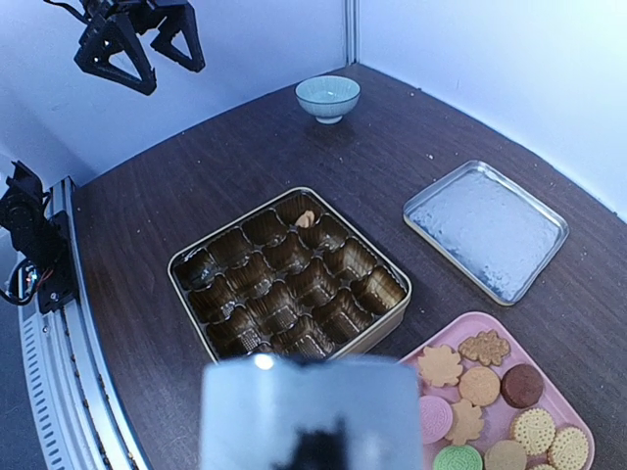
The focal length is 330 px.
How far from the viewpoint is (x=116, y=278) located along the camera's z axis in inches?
14.75

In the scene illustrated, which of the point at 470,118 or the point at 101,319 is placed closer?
the point at 101,319

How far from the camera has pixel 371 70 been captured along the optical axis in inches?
27.89

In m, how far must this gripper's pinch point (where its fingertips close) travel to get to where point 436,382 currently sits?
0.219

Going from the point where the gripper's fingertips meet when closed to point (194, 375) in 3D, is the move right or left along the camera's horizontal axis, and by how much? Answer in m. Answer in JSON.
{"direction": "left", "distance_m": 0.126}

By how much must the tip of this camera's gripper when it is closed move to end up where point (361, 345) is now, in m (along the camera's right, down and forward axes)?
(0.036, 0.043, 0.186)

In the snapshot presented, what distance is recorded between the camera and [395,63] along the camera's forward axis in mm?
685

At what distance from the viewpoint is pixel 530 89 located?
458 mm

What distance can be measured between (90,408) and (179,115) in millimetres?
553

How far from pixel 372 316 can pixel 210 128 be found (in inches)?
18.62

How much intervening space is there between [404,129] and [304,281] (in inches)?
13.87

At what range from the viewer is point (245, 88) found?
0.662 metres

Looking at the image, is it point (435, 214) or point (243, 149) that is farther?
point (243, 149)

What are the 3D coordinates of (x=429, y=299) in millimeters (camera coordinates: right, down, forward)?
(119, 71, 339)

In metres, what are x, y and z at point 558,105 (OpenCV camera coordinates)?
(0.402, -0.214, 0.427)

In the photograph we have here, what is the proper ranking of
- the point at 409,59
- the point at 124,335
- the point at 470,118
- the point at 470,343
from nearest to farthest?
the point at 470,343
the point at 124,335
the point at 470,118
the point at 409,59

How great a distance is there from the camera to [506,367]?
0.275 m

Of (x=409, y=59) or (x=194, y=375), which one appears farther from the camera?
(x=409, y=59)

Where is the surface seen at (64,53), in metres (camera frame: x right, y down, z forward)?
(-0.435, -0.307, 0.394)

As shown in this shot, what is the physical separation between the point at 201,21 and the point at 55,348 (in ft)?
1.943

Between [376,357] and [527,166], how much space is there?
0.409 m

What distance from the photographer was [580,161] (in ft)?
1.446

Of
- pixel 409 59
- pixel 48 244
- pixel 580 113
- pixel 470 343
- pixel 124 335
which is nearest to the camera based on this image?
pixel 470 343

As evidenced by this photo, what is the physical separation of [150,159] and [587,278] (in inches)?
27.94

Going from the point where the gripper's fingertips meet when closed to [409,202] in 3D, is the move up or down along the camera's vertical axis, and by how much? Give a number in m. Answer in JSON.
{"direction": "up", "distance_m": 0.094}

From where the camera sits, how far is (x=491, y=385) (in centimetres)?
26.2

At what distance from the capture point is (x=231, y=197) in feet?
1.493
